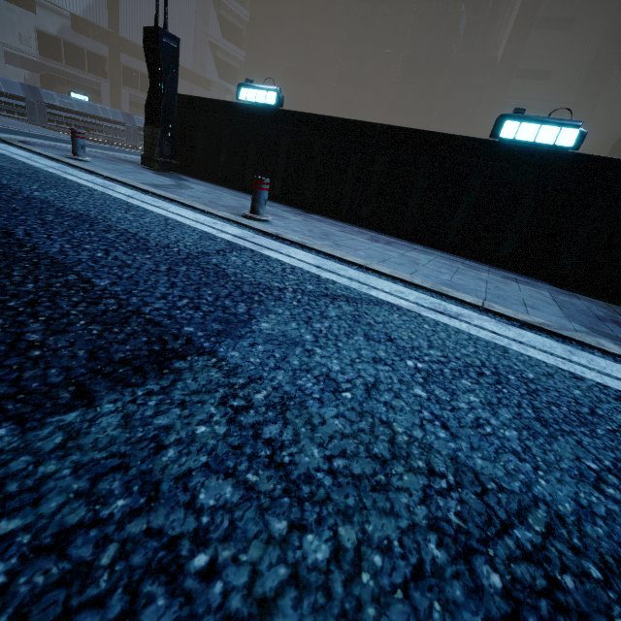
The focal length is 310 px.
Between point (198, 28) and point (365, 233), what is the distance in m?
65.3

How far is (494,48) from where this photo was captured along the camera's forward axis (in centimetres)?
6100

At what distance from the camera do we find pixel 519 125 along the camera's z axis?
5.12 metres

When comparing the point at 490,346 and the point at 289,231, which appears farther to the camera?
the point at 289,231

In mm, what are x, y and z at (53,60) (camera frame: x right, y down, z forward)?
(-30893, -30075, 37375)

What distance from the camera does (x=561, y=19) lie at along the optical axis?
143 feet

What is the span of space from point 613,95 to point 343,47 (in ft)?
135

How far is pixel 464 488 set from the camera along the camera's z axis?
101 cm

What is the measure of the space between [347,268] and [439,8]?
66.3 metres

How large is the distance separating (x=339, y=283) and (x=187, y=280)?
1256mm

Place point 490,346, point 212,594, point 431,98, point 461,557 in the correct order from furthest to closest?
point 431,98
point 490,346
point 461,557
point 212,594

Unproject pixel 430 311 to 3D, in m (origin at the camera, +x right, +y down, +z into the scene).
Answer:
(0.99, 0.01, 2.56)

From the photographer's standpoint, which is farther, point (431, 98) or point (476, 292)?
point (431, 98)

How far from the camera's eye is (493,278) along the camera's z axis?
456 cm

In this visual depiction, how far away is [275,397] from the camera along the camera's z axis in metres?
1.21

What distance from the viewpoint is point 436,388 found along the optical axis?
4.99 feet

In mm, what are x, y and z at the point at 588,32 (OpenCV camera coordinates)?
(37911, -37911, 42344)

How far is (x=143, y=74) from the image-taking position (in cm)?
4631

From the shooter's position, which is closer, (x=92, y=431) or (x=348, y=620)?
(x=348, y=620)

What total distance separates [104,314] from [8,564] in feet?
3.50

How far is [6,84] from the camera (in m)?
17.9

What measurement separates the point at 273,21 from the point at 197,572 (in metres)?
83.8

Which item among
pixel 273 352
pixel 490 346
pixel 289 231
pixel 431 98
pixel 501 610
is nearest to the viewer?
pixel 501 610
